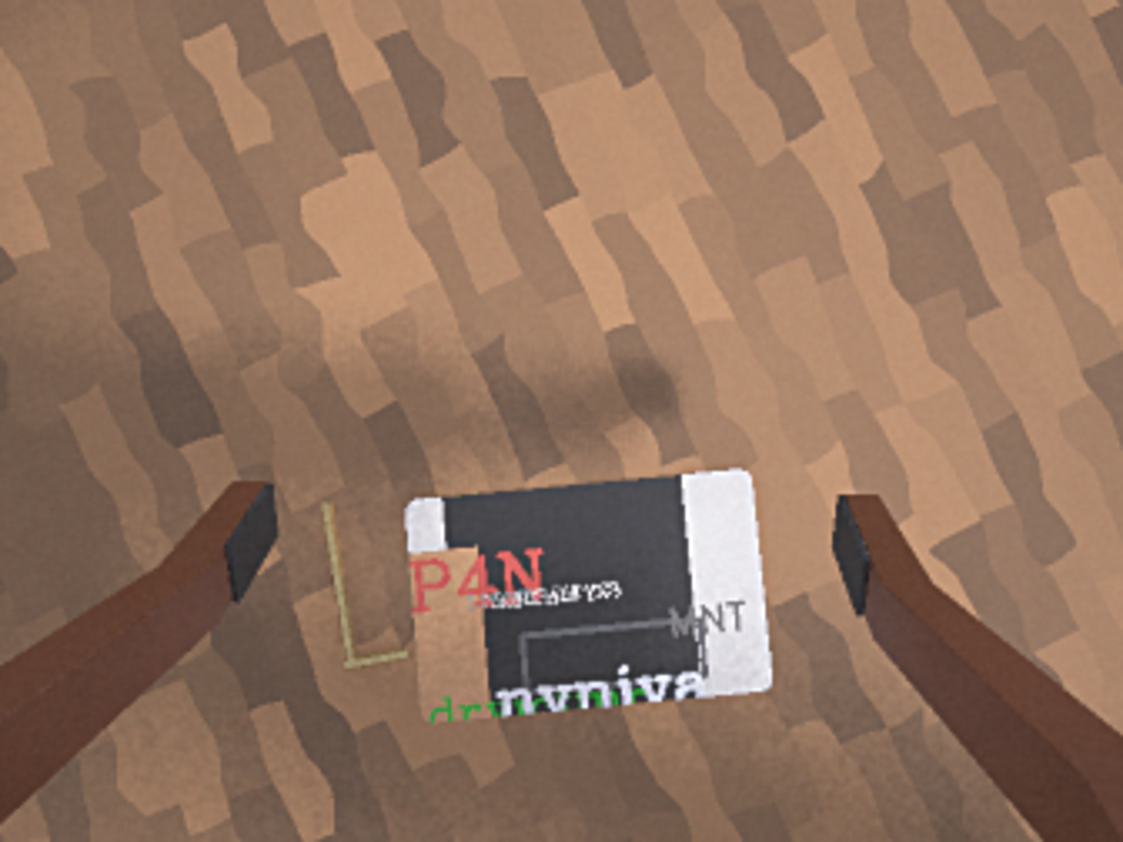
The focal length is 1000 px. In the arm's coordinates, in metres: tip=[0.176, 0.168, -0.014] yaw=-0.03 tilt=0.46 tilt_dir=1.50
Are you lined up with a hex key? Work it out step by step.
Hex key: at (342, 603)
Going straight down, the gripper lands at: (563, 493)
Offset right in the image: about -0.053 m
Offset up in the image: about -0.028 m
Image right, in the arm's axes = (cos(yaw), sin(yaw)) = (cos(-0.03), sin(-0.03)) = (1.000, -0.030)
Image up, in the arm's axes = (-sin(yaw), cos(yaw)) = (0.030, 1.000)
Move = offset right * image right + offset up * image up = -0.053 * (1.000, -0.030) + (-0.028) * (0.030, 1.000) = (-0.054, -0.026) m
Goal = tip + move = (0.176, 0.168) + (-0.054, -0.026) = (0.122, 0.142) m
Length of the move = sqrt((-0.054)^2 + (-0.026)^2) = 0.060 m
Lined up (within 0.02 m)? 0.060 >= 0.02, so no
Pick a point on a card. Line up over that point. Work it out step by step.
Card: at (586, 596)
Going straight down, the gripper lands at: (563, 493)
Offset right in the image: about 0.007 m
Offset up in the image: about -0.025 m
Image right, in the arm's axes = (cos(yaw), sin(yaw)) = (cos(-0.03), sin(-0.03)) = (1.000, -0.030)
Image up, in the arm's axes = (-sin(yaw), cos(yaw)) = (0.030, 1.000)
Move = offset right * image right + offset up * image up = 0.007 * (1.000, -0.030) + (-0.025) * (0.030, 1.000) = (0.006, -0.025) m
Goal = tip + move = (0.176, 0.168) + (0.006, -0.025) = (0.182, 0.143) m
Length of the move = sqrt(0.006^2 + (-0.025)^2) = 0.026 m
Lined up before the move (within 0.02 m)? 0.026 >= 0.02, so no
